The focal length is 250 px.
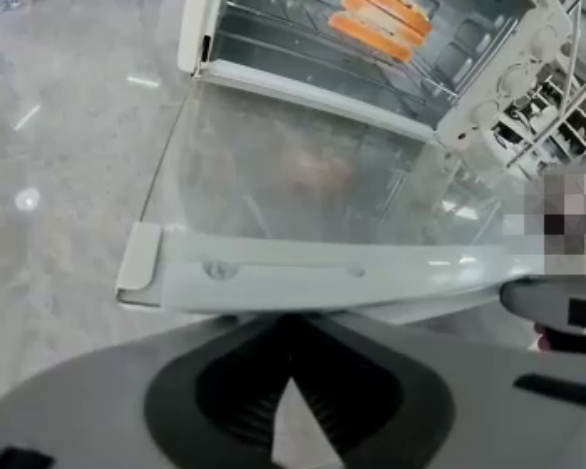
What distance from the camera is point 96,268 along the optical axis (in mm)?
119

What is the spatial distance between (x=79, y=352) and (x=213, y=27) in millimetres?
247

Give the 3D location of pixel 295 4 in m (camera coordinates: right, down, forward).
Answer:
(0.007, -0.380, 0.310)

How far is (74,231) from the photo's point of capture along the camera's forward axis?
121 mm

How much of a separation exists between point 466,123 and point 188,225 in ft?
1.212

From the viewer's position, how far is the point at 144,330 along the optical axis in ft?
0.389

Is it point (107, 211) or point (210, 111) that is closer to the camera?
point (107, 211)

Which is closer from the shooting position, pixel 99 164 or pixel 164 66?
pixel 99 164

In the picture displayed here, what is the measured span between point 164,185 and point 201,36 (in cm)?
13.6

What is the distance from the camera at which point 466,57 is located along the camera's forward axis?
245 millimetres

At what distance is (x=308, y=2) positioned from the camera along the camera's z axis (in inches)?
12.18

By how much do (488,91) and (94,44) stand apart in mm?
498

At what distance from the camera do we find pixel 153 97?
19.0cm

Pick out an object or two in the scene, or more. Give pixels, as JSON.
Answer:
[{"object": "handle", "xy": [318, 268]}]

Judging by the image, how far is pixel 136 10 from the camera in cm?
25.8

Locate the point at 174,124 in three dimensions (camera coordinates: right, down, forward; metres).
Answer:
(-0.101, -0.090, 0.186)

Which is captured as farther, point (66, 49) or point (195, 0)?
point (66, 49)

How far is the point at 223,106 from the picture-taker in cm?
21.9
